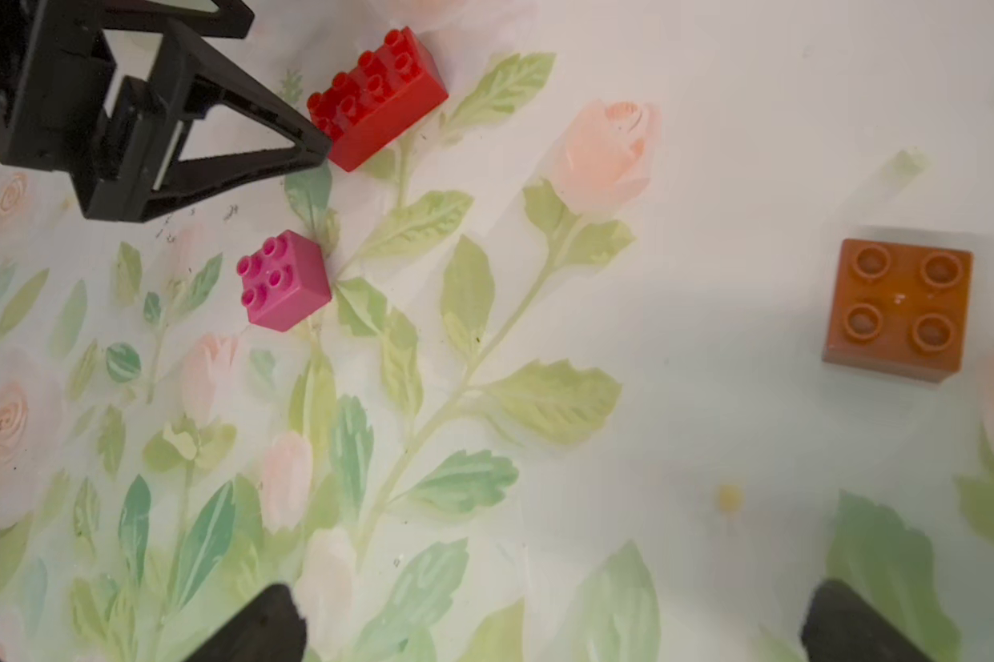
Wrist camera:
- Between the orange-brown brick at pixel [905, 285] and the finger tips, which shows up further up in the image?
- The orange-brown brick at pixel [905, 285]
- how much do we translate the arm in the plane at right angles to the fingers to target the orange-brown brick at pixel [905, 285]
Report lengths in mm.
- 96mm to the right and 24mm up
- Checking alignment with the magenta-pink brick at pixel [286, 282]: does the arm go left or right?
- Left
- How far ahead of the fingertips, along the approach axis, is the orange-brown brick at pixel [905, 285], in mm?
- 72mm
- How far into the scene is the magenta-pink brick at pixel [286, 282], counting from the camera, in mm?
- 241mm
